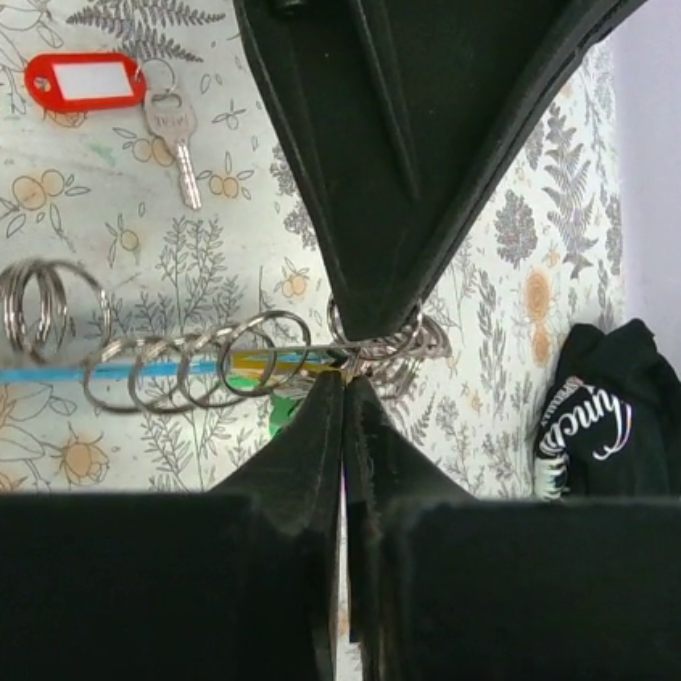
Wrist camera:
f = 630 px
### Across, is the red tag at x=68, y=82 bigger than 2 inches?
no

### what is distance of the red tag at x=68, y=82 to the camera
(in inches) Digits only.
9

### What size is the red tag at x=68, y=82 along its longest edge in inches? Digits only.
2

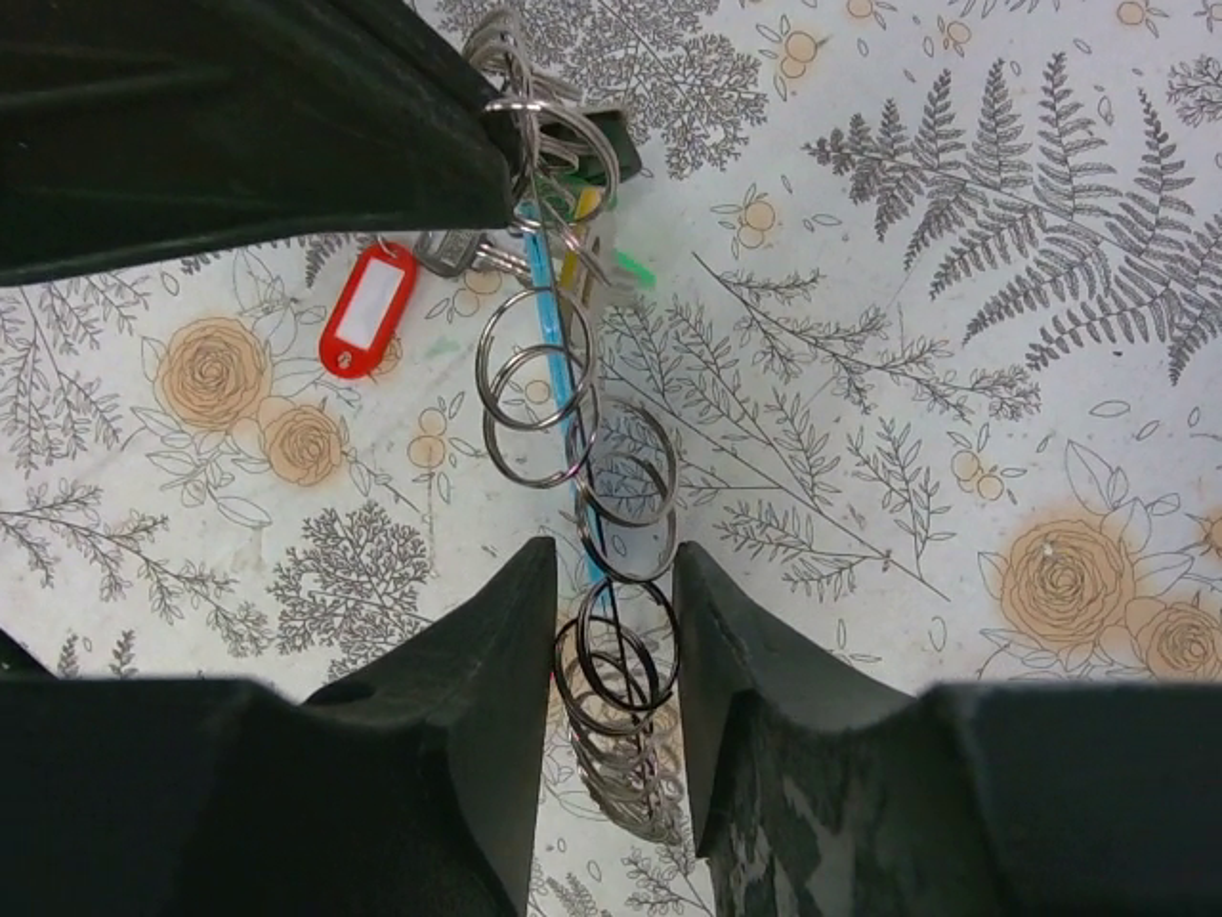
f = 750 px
### what is distance of the red-tagged key at x=358, y=333 to the camera
(in inches) Digits only.
10

### What size is the red-tagged key at x=358, y=333 along its longest edge in inches? Digits only.
2

